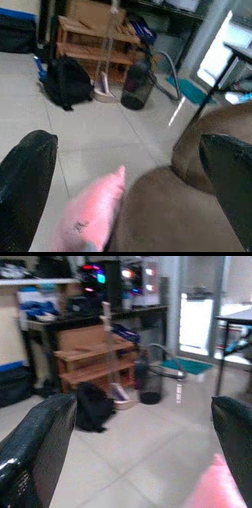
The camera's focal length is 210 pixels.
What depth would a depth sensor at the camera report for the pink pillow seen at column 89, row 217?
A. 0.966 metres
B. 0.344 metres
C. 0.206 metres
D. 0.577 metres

D.

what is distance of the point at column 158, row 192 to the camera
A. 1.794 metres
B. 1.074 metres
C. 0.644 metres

C.

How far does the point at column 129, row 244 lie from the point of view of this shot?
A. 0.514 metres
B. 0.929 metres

A.

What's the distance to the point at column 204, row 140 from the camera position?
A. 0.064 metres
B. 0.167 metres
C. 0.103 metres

C.

